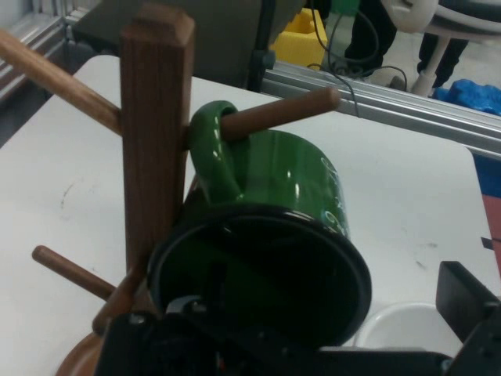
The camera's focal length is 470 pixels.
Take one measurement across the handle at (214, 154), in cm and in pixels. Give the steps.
Actual size ≈ 3.8 cm
Edge pixels: (210, 103), (218, 203)
Size in pixels = sqrt((218 - 210)^2 + (203 - 103)^2) = 100 px
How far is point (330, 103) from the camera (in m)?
0.169
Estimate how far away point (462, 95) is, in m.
1.008
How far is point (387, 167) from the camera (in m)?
0.664
